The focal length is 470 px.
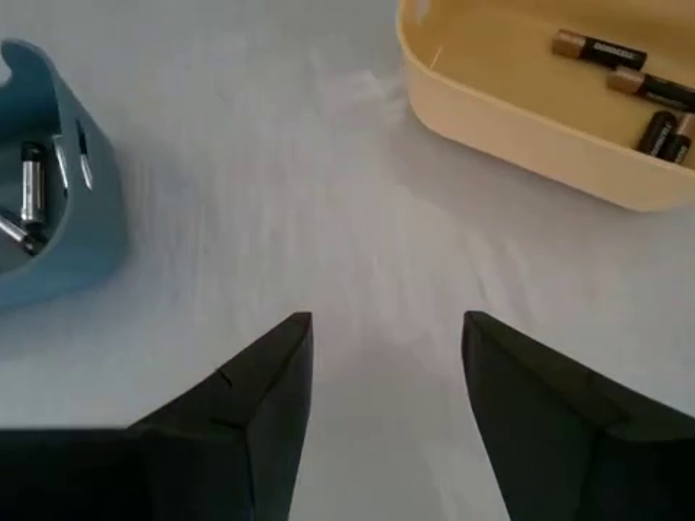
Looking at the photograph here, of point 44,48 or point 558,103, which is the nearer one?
point 558,103

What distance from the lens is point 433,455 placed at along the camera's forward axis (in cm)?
20.1

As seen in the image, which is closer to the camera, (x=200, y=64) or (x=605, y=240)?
(x=605, y=240)

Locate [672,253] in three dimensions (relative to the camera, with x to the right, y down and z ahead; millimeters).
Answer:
(150, -3, 215)

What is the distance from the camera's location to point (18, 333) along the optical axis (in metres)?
0.23

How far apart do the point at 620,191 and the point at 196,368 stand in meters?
0.20

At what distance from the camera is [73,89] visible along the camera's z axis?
0.843 ft

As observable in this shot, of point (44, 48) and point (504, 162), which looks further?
point (44, 48)

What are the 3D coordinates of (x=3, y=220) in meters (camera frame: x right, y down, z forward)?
(-0.171, -0.020, 0.231)

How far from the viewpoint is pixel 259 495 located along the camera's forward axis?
0.07m

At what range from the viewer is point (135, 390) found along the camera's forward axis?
8.48 inches

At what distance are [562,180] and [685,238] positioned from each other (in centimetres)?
6.4

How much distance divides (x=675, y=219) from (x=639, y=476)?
212 mm

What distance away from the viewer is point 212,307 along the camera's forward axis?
0.22 meters

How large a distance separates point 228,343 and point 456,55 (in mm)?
185

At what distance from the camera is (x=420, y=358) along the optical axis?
21.1 cm

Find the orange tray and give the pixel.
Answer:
[565, 123]

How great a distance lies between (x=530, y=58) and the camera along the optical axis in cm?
23.9
